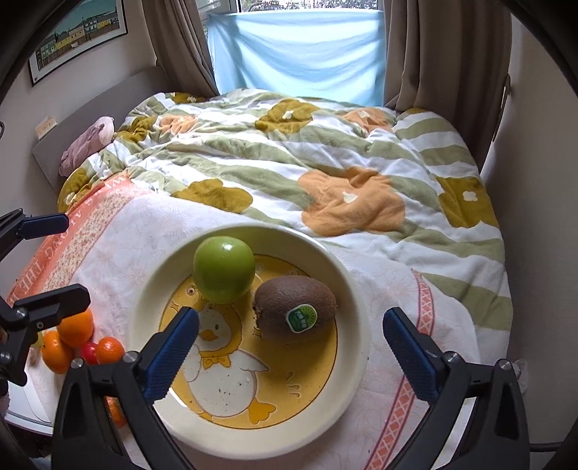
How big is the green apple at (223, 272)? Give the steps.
Actual span ≈ 5.5 cm
Edges: (220, 304), (227, 236)
Apparent span = √((227 - 220)² + (304 - 236)²) = 68 px
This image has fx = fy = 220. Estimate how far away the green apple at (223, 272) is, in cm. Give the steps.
Depth = focal length × actual span / apparent span = 220 × 5.5 / 68 = 17.8 cm
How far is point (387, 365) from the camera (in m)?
0.152
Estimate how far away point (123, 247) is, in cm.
25.0
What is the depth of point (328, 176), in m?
0.580
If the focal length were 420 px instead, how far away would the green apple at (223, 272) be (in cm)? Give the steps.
Depth = focal length × actual span / apparent span = 420 × 5.5 / 68 = 34.0 cm
